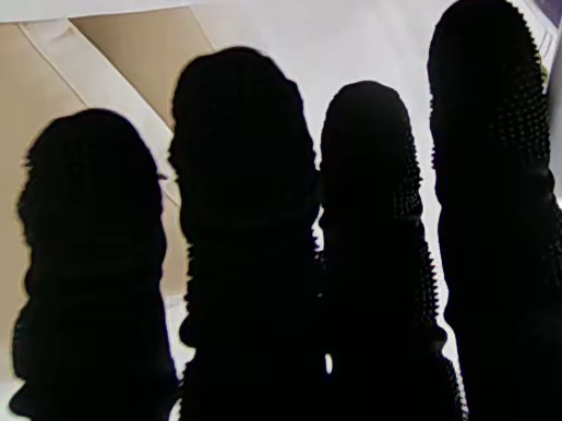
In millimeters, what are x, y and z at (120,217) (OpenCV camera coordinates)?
(-24, 1, 95)

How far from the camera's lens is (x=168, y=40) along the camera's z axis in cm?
46.1

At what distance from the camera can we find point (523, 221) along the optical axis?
93 mm

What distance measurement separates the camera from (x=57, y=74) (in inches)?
16.20

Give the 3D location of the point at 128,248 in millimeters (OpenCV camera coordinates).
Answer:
(-23, 5, 96)

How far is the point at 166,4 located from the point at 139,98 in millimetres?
88

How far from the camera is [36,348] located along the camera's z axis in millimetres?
96

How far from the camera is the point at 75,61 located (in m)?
0.420

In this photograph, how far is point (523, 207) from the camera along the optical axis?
0.305 feet

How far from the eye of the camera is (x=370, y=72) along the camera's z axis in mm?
561

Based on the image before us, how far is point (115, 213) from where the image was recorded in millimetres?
95

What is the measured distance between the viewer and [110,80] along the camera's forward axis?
43.0cm

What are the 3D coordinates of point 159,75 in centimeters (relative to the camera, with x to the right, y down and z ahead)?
(-8.8, -10.1, 44.9)
